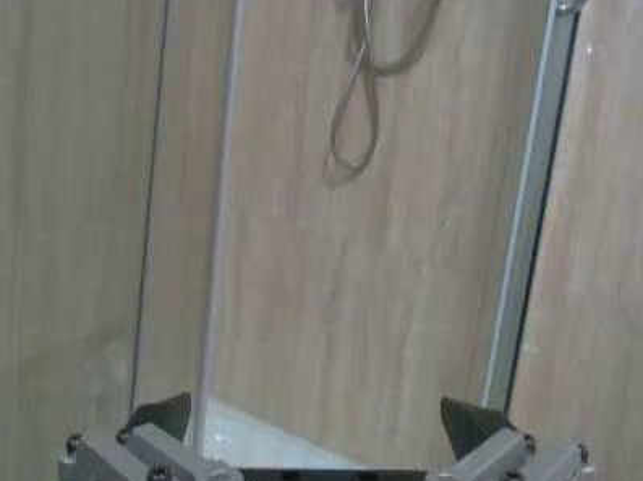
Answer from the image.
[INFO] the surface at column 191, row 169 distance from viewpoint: 68.7 centimetres.
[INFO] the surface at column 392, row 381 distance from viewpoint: 137.9 centimetres.
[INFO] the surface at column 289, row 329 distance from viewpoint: 146.2 centimetres.
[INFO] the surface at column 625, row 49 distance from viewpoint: 119.6 centimetres.
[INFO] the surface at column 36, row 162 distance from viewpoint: 71.5 centimetres.
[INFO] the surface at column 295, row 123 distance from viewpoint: 142.4 centimetres.
